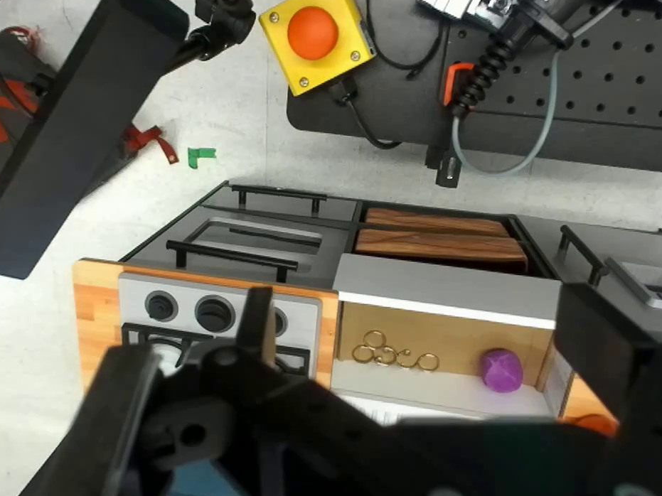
Question: Would you say the long white sink near (448, 282) or pixel (496, 453) is farther from the camera? Format: JSON
Answer: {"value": "long white sink near (448, 282)"}

Question: Report the point-to-point distance between the long white sink near (448, 282) and the purple lumpy ball near (501, 370). Answer in millimeters. No need to be exact. Format: JSON
Answer: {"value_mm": 154}

Question: From where this photo was taken, how far away is the purple lumpy ball near (501, 370), in millimeters? No need to be exact. Format: JSON
Answer: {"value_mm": 789}

Question: Next: pixel (596, 114) or pixel (503, 261), which is closer to the camera? Format: JSON
Answer: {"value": "pixel (596, 114)"}

Question: Could you estimate how far pixel (234, 358) is from the camera, in millimeters? No need to be exact. Format: JSON
Answer: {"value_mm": 113}

Question: Nearer to camera: pixel (353, 110), or pixel (35, 462)? Format: JSON
Answer: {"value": "pixel (353, 110)"}

Question: What's the spatial distance between pixel (496, 453) and pixel (503, 261), in millimeters? No need to be exact. Format: JSON
Answer: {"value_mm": 905}

